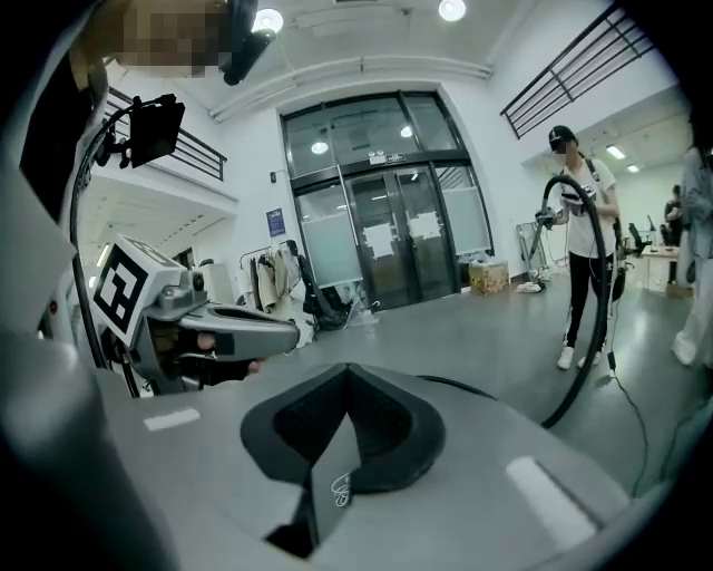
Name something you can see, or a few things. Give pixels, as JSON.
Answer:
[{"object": "vacuum hose", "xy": [603, 279]}]

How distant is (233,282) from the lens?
265.8 centimetres

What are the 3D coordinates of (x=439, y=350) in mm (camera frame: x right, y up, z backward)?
(816, -661, -1421)

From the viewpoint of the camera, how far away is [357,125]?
8.430 feet

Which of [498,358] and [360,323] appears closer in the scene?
[498,358]

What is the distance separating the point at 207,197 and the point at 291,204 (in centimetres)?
130.9

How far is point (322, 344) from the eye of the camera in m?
2.17

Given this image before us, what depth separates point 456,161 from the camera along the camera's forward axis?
8.108ft

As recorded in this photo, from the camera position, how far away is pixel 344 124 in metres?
2.57

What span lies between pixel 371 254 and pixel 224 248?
2.66 meters

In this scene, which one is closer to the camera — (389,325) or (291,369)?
(291,369)

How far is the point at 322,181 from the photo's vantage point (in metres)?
2.64

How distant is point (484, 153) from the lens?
2138 mm

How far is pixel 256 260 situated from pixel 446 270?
3.17m

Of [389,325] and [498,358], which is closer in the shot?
[498,358]

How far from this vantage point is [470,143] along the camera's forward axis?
2.21 meters

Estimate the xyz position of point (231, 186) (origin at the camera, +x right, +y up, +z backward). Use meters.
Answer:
(-2.234, 1.725, -2.440)

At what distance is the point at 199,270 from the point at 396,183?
11.942 ft
